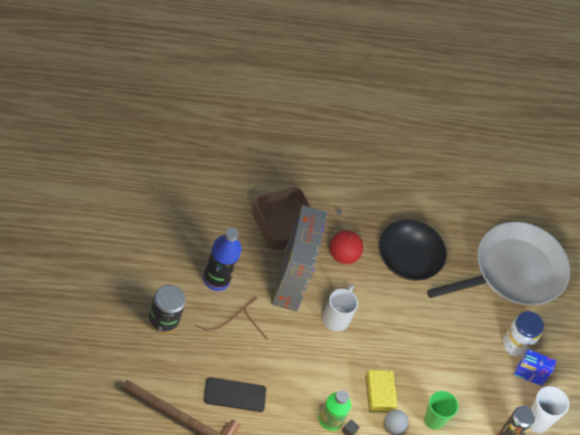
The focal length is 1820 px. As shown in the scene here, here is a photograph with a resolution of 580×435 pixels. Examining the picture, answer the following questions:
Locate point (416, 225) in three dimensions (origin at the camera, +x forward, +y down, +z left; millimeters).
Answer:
(4531, 19, -315)

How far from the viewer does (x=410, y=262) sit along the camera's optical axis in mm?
4508

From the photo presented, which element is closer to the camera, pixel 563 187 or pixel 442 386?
pixel 442 386

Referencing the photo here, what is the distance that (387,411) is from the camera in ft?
14.020

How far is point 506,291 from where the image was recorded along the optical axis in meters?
4.520

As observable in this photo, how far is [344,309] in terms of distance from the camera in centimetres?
439.3

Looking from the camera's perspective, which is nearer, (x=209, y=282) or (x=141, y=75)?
(x=209, y=282)

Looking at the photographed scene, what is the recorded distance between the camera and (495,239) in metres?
4.583

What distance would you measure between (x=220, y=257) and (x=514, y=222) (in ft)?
2.666

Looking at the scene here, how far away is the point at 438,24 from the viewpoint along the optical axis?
4938 millimetres

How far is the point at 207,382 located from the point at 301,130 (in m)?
0.785

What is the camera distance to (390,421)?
4213 mm

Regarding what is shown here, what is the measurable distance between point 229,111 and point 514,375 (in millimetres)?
988

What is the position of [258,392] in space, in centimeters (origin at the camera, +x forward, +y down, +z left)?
(422.7, 40.8, 7.3)

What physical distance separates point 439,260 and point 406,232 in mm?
110

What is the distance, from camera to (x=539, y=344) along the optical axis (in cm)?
446.2
